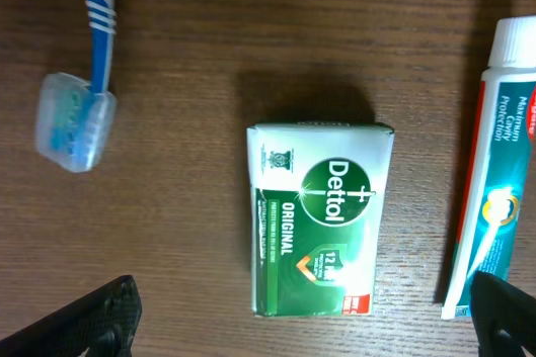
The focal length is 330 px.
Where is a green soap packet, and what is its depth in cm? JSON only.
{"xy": [319, 218], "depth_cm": 13.2}
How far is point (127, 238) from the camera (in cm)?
16.4
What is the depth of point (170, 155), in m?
0.15
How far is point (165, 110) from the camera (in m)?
0.15
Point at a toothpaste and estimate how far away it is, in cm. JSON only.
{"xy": [496, 165], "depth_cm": 13.6}
